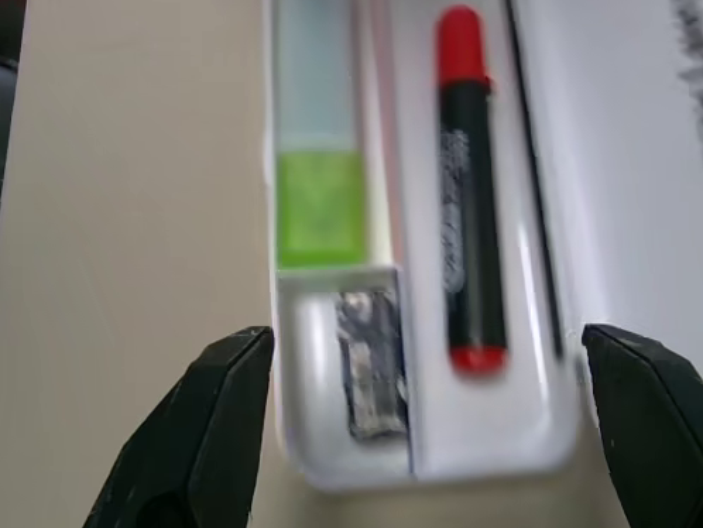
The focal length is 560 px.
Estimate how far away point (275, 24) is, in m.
0.195
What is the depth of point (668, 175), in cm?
15.1
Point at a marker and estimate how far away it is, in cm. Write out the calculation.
Position in the image: (472, 266)
Opposite edges: (440, 192), (492, 189)
Span in the image = √((492 − 440)² + (192 − 189)²) = 52 px
Real span ≈ 1.6 cm
Depth = focal length × real span ÷ span in the image = 560 × 1.6 ÷ 52 = 17.2 cm
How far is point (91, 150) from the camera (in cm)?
18.1
